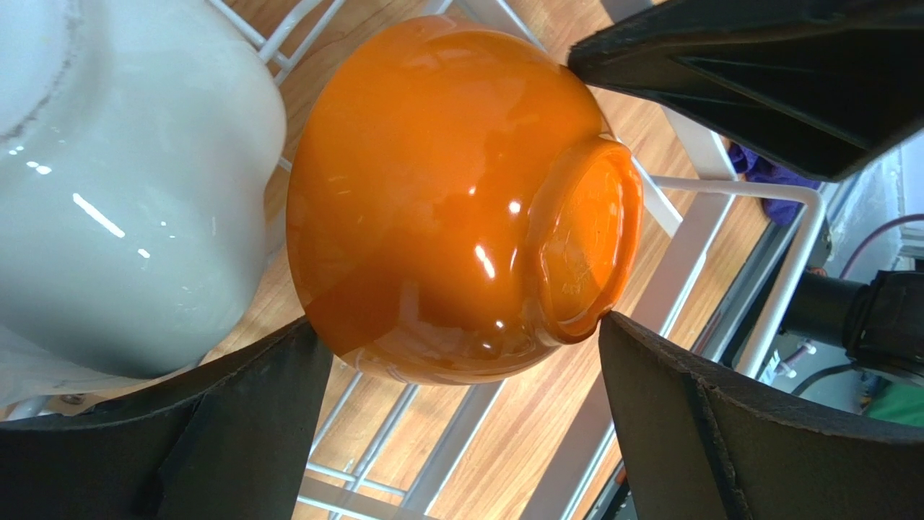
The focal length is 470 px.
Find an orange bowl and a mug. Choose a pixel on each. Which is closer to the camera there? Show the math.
Orange bowl: at (463, 217), depth ≈ 10.2 cm
Mug: at (142, 113), depth ≈ 6.8 cm
Comparison: 6.8 < 10.2
Closer: mug
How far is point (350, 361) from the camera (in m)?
0.129
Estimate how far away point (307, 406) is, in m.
0.124
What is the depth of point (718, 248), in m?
0.392
